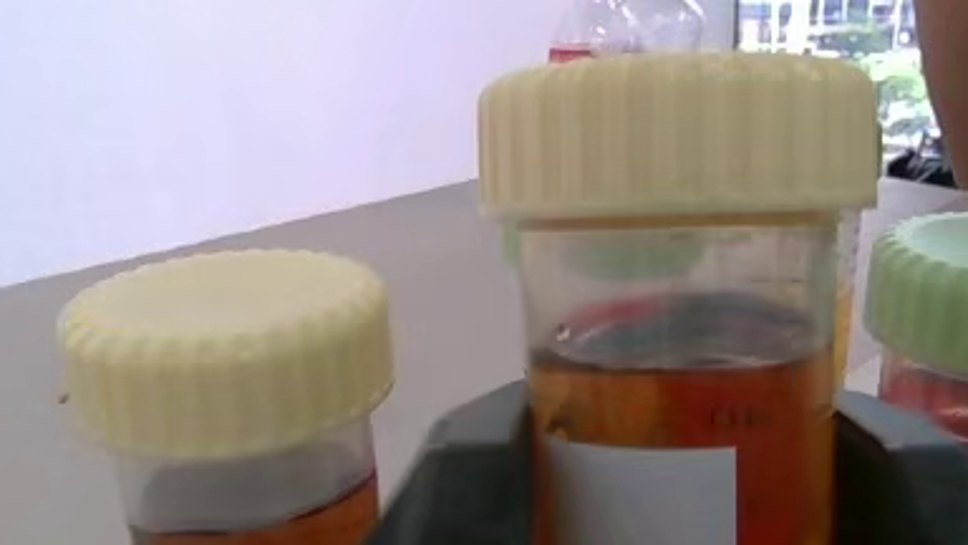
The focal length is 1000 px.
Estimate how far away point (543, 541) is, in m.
0.096
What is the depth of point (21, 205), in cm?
72.8
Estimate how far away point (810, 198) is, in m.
0.079
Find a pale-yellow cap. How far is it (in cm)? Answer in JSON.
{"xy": [240, 351], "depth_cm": 9.9}
